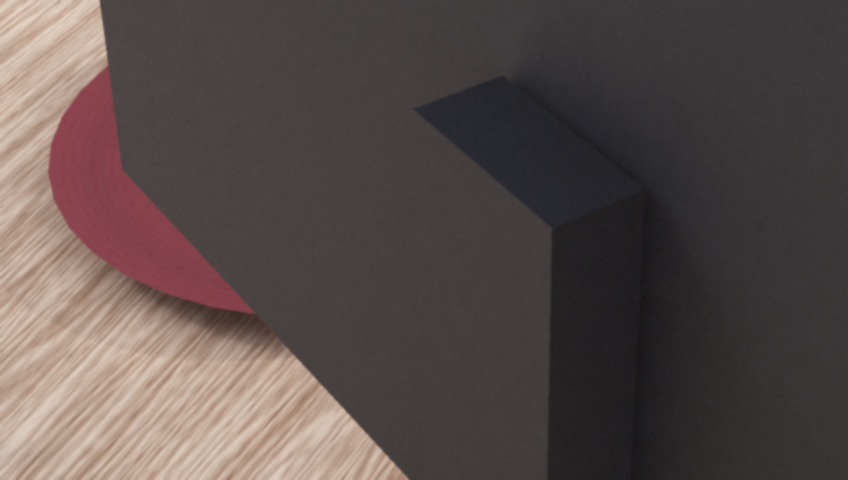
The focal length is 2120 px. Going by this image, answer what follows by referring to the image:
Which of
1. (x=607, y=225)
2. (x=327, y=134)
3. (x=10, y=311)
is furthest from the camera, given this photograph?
(x=10, y=311)

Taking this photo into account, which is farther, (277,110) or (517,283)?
(277,110)

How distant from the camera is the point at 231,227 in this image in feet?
2.280

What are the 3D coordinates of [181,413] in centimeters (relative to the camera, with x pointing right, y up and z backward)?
(-9.4, -6.7, -82.4)

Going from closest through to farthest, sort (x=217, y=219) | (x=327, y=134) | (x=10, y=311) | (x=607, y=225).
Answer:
(x=607, y=225)
(x=327, y=134)
(x=217, y=219)
(x=10, y=311)

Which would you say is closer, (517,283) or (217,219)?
(517,283)

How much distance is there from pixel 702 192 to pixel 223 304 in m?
0.432

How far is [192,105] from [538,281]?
24.9cm

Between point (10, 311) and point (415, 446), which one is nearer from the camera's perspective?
point (415, 446)

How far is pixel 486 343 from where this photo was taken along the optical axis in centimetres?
49.8

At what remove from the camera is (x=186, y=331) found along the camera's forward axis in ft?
2.832

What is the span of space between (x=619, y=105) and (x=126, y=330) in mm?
441

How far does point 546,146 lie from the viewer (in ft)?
1.557

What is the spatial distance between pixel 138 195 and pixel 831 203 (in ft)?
1.817

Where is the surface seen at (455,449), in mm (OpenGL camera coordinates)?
(8, -53, -535)

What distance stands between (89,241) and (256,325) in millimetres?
83

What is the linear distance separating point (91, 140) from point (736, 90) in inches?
22.45

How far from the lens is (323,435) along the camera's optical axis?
812 millimetres

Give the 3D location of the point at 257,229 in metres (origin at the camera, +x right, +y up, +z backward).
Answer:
(-0.053, 0.003, -0.675)

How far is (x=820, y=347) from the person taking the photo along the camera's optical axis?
1.403 ft

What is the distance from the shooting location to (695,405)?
47.8 cm

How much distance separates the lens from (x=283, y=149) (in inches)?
24.94

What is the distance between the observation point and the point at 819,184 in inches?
16.08
